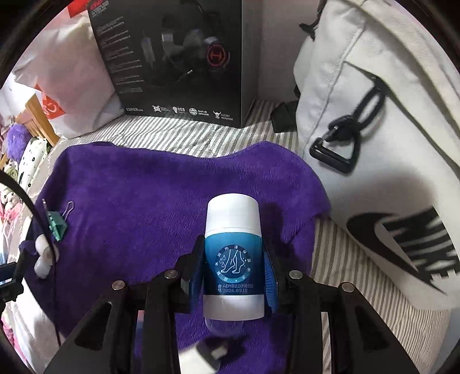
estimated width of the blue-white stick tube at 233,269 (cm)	3.3
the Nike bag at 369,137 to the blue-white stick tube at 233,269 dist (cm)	10.9
